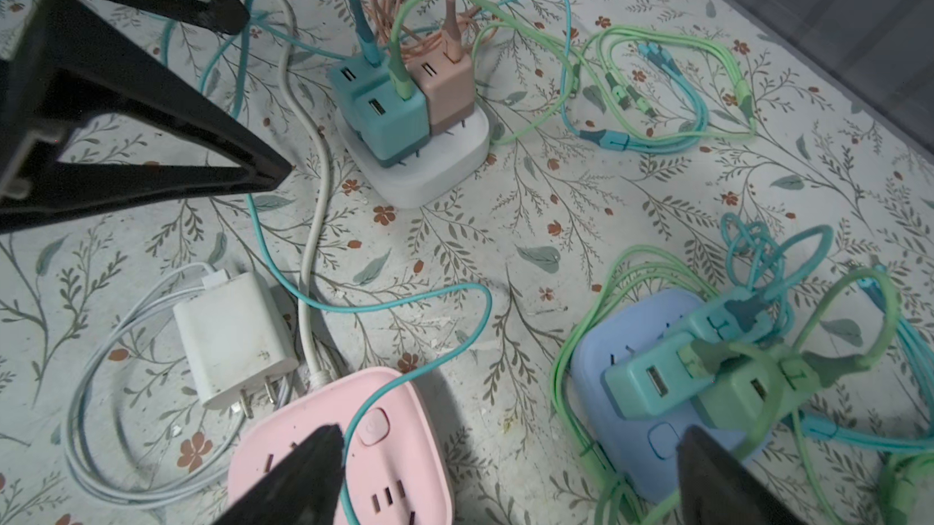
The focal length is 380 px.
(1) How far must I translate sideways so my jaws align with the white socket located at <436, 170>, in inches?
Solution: 2 in to the left
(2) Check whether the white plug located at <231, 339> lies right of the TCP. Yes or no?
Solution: No
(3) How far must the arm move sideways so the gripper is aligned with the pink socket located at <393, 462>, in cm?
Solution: 6 cm to the left
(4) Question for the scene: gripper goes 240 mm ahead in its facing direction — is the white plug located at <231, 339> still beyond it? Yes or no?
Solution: No
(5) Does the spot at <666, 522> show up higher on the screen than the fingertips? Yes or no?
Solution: No
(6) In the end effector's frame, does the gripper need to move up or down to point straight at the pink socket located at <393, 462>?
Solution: Down
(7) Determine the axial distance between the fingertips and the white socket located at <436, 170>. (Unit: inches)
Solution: Approx. 8 in
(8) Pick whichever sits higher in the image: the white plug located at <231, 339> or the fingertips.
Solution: The white plug located at <231, 339>
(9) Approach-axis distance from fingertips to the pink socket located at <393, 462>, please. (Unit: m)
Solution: Approx. 0.06 m
